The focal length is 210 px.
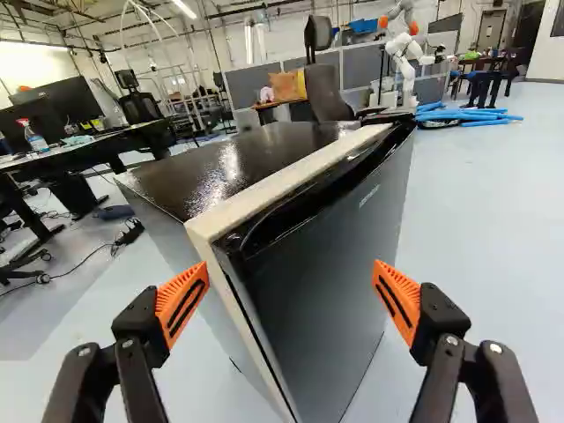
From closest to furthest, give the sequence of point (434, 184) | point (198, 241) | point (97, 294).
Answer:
point (198, 241) < point (97, 294) < point (434, 184)

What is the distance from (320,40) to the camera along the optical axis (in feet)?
4.266

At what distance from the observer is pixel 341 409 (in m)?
0.607

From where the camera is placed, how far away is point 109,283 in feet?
4.560

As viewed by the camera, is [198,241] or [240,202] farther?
[240,202]

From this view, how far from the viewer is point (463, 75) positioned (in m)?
3.857

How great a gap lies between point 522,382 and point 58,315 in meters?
1.948

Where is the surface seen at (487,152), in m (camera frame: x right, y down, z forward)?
(2.083, -0.714, 2.175)

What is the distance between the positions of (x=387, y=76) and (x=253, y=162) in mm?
3572

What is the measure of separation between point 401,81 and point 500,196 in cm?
219.4

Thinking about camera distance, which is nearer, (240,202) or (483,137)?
(240,202)

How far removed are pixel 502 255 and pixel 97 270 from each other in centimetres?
258.6

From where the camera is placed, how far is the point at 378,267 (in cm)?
16.9

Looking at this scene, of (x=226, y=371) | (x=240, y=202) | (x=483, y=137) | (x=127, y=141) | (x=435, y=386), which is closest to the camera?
(x=435, y=386)

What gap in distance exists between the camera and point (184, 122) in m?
4.740

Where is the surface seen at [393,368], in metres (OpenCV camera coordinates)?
(0.366, 0.528, 0.740)

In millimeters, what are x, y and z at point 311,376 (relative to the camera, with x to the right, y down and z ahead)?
(36, 265, 354)

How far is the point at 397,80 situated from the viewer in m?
2.851

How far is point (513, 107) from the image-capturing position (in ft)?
11.608

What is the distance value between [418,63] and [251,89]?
222.0cm

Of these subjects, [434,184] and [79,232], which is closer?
[434,184]

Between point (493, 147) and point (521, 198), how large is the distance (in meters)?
1.207

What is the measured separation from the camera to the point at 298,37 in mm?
5847
